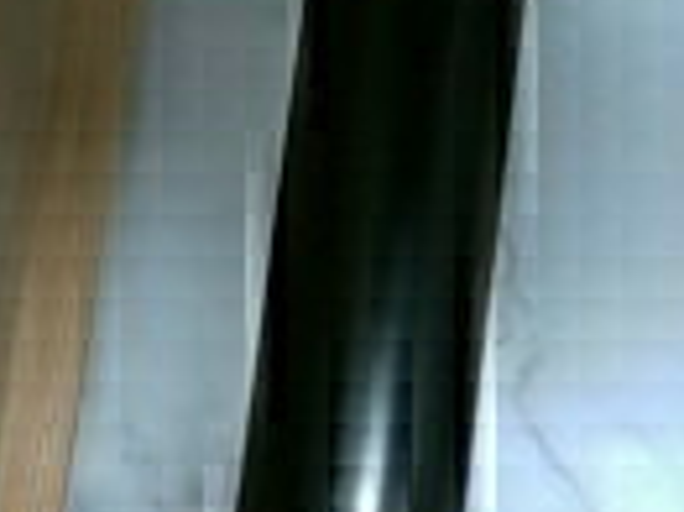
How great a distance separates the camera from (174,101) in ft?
0.81

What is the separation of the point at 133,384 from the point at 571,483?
6.7 centimetres

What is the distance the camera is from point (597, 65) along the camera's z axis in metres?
0.25

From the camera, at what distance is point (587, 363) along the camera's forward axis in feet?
0.79

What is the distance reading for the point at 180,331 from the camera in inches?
9.61

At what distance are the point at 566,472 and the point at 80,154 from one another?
0.09 m

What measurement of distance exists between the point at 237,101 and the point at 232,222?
1.9 centimetres

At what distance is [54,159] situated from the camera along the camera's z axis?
0.752 feet

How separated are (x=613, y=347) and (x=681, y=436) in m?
0.02

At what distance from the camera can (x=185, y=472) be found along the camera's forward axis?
0.24 meters

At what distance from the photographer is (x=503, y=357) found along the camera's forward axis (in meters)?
0.24

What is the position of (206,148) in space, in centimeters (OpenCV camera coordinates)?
(-2.1, -1.6, 24.7)

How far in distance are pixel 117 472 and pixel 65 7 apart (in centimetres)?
6.9

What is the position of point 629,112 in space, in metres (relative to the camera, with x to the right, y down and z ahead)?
(0.044, -0.022, 0.245)

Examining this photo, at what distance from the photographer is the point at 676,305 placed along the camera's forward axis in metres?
0.24

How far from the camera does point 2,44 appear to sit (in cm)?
19.9

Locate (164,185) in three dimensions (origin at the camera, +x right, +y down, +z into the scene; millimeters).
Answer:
(-27, -11, 246)
